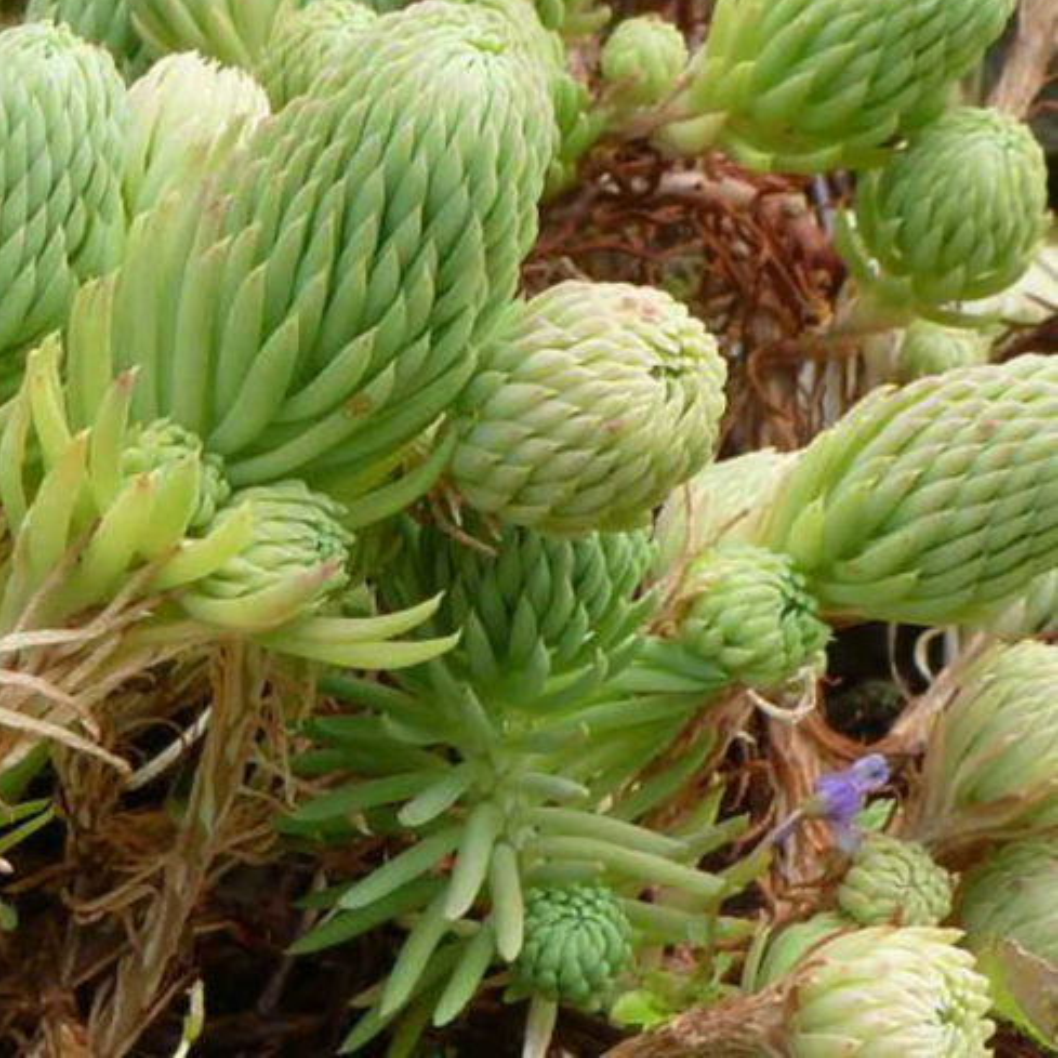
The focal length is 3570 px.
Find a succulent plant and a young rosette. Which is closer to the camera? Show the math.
Succulent plant: at (345, 258), depth ≈ 30.2 cm
Young rosette: at (849, 42), depth ≈ 38.6 cm
Comparison: 30.2 < 38.6
Answer: succulent plant
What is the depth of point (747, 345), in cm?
45.1
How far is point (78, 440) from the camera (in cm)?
29.5
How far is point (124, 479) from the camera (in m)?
0.304
